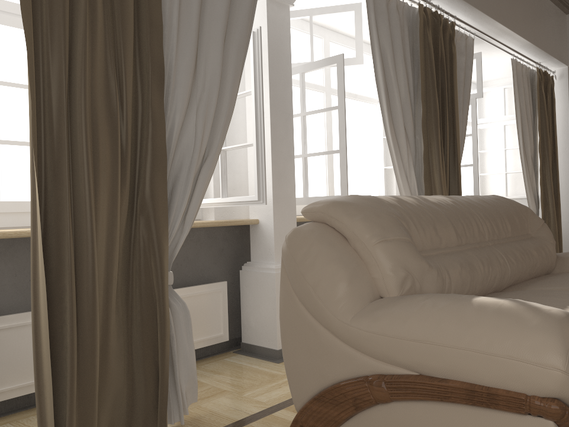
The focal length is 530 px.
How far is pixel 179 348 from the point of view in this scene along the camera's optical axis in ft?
6.96

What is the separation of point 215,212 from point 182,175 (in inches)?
41.3

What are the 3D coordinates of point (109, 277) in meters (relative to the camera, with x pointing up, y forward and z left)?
(-0.22, 1.84, 0.61)

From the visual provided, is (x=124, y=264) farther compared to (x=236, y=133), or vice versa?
(x=236, y=133)

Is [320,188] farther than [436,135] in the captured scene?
Yes

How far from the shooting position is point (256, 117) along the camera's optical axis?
2.69 meters

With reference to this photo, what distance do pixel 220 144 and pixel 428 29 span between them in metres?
1.99

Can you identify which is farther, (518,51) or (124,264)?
(518,51)

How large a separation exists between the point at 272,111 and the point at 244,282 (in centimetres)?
103

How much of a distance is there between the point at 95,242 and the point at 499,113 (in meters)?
5.55

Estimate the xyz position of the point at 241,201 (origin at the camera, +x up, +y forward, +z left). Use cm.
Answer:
(6, 281, 23)

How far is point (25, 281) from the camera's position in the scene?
2374 millimetres

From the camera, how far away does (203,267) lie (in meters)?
3.11

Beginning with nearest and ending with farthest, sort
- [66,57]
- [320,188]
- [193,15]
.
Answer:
[66,57]
[193,15]
[320,188]

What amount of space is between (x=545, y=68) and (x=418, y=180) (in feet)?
9.13

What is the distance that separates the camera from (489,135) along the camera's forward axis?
623 cm

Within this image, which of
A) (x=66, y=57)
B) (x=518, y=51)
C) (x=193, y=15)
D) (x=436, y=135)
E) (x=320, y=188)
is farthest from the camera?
(x=518, y=51)

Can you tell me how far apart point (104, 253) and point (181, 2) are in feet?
3.53

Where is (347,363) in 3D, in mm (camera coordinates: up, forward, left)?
(-495, 1732, -209)

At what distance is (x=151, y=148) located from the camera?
1.96m

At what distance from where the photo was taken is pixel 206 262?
10.3ft

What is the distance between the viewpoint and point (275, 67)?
3.07 m

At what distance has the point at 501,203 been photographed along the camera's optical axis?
286cm
